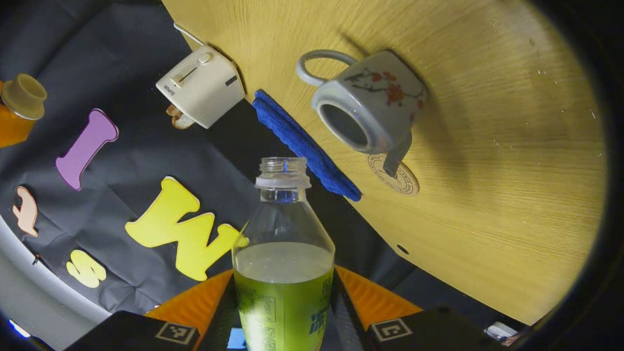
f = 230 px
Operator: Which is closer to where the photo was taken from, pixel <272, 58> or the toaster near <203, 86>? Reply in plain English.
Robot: Weighing pixel <272, 58> against the toaster near <203, 86> for camera distance, the nearer is pixel <272, 58>.
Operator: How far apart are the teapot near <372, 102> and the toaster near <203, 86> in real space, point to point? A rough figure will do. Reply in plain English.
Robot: The 3D distance between the teapot near <372, 102> and the toaster near <203, 86> comes to 38 cm.
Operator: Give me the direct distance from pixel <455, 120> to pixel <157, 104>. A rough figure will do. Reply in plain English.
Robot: The Euclidean distance from pixel <455, 120> to pixel <157, 104> measures 69 cm.
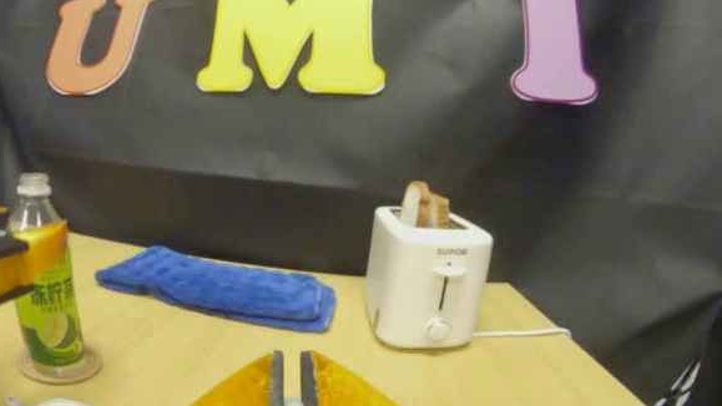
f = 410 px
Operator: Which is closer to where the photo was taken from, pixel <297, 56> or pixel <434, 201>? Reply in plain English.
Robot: Weighing pixel <297, 56> against pixel <434, 201> for camera distance, the nearer is pixel <434, 201>.
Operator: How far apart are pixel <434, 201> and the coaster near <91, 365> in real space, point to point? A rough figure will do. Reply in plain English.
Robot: The 3D distance between pixel <434, 201> and the coaster near <91, 365> comes to 45 cm.
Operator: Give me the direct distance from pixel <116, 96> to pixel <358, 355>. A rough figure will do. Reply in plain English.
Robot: The Euclidean distance from pixel <116, 96> to pixel <358, 355> measures 70 cm.
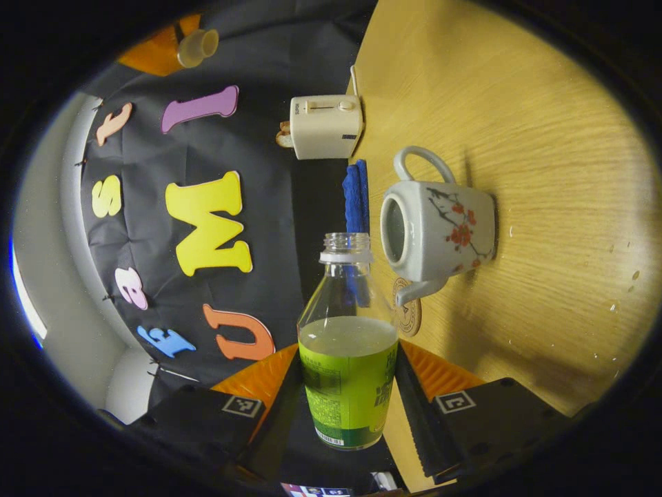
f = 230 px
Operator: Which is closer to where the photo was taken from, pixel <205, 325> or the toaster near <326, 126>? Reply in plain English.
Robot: Weighing pixel <205, 325> against the toaster near <326, 126> for camera distance, the nearer is the toaster near <326, 126>.
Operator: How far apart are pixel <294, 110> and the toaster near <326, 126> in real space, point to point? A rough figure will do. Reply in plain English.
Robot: The 3D distance between pixel <294, 110> and the toaster near <326, 126> comes to 8 cm.
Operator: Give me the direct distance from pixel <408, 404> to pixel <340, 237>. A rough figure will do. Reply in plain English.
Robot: The Euclidean distance from pixel <408, 404> to pixel <340, 237> measures 10 cm.
